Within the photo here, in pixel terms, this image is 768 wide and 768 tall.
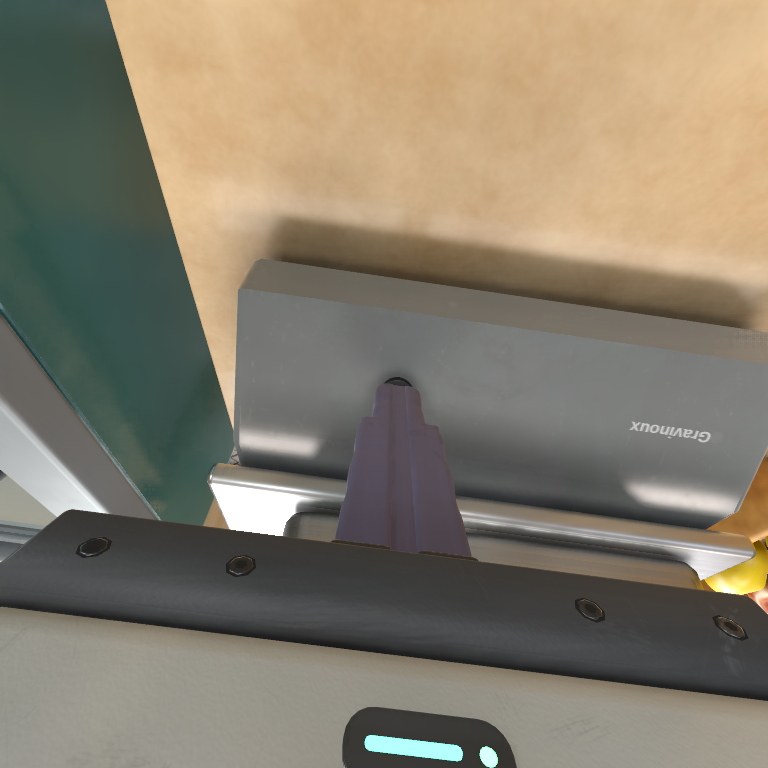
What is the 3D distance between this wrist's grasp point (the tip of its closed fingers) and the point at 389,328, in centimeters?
4.1

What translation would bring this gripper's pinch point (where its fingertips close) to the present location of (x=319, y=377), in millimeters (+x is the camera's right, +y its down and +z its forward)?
(-40, -15, 13)

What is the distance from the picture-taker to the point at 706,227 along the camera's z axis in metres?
0.203

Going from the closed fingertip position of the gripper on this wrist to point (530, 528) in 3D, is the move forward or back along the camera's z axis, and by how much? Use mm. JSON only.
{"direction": "forward", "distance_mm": 27}

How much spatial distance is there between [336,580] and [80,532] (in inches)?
1.75

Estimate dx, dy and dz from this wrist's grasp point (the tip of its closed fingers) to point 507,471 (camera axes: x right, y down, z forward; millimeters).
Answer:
(65, 38, 27)

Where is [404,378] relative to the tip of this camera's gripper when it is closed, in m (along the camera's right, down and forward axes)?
(0.005, -0.015, 0.012)

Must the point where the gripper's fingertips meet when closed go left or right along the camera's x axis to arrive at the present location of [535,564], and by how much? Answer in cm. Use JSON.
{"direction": "right", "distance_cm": 8.0}

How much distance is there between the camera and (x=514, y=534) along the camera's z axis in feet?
0.794

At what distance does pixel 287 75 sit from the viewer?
0.566 feet

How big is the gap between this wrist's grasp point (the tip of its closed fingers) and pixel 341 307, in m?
0.058

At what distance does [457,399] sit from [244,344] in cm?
11.7

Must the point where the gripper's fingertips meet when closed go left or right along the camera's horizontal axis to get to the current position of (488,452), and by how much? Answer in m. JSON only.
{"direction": "right", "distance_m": 0.053}

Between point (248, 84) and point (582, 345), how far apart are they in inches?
7.75

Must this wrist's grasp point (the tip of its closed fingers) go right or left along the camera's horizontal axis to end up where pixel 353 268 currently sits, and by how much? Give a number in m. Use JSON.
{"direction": "left", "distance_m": 0.024}

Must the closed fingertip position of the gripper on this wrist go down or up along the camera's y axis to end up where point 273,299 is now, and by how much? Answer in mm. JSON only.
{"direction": "up", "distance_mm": 55}

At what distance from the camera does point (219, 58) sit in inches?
6.71

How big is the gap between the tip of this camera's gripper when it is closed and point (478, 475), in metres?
0.069

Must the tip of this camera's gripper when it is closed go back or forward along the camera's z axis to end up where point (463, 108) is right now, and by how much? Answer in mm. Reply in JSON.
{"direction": "back", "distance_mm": 32}

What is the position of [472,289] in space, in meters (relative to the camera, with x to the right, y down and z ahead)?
(0.049, -0.052, 0.228)
